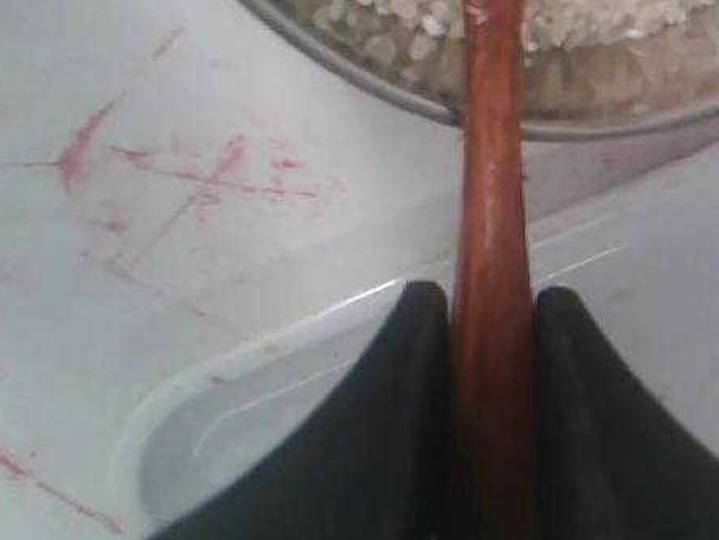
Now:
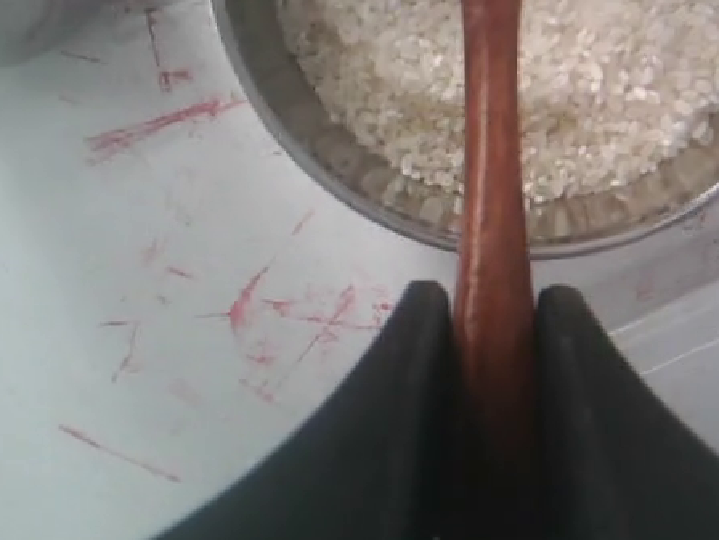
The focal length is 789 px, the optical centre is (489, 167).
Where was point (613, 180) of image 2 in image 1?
[630, 29]
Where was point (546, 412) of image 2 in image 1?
on the gripper
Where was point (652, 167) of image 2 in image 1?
[681, 17]
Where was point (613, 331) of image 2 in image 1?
[568, 205]
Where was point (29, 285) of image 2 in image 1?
out of view
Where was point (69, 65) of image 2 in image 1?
out of view
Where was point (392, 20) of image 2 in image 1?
out of view
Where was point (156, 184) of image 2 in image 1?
out of view
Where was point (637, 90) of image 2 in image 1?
out of view
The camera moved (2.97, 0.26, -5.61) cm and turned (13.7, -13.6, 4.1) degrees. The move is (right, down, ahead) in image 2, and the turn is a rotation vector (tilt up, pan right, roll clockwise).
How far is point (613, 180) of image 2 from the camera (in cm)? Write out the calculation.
In image 1: (630, 29)
Lens distortion: small
With the camera's turn undone = (630, 29) rotated by (-13.7, 13.6, -4.1) degrees = (828, 199)
Parallax in x = 828 - 613 = 215 px
Pixels from centre = 828 - 489 = 339 px
Depth = (focal length * move right - pixels from centre * move ahead) / parallax = (789 * 2.97 - 339 * (-5.61)) / 215 = (2343.33 - (-1901.79)) / 215 = 4245.12 / 215 = 19.7 cm
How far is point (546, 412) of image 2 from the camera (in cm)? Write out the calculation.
In image 1: it moves with the camera, so can't triangulate
Estimated depth ≈ 9.4 cm
